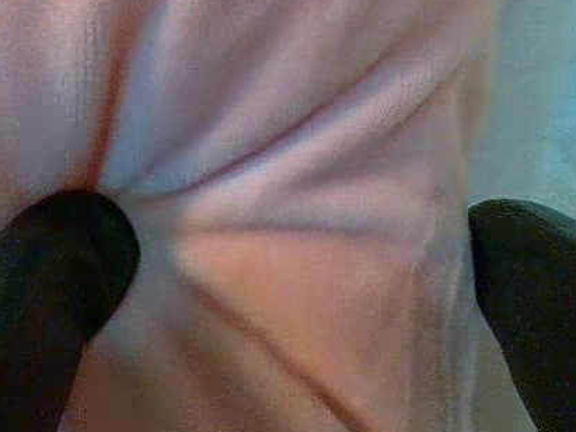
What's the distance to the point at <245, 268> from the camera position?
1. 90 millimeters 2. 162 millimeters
1.
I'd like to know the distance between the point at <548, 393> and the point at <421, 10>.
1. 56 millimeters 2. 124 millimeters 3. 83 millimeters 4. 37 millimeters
1.
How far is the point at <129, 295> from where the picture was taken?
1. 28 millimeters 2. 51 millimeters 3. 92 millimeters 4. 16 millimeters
3.
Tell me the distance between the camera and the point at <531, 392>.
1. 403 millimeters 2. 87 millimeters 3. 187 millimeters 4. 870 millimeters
2.
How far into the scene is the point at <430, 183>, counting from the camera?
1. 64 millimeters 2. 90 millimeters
2.
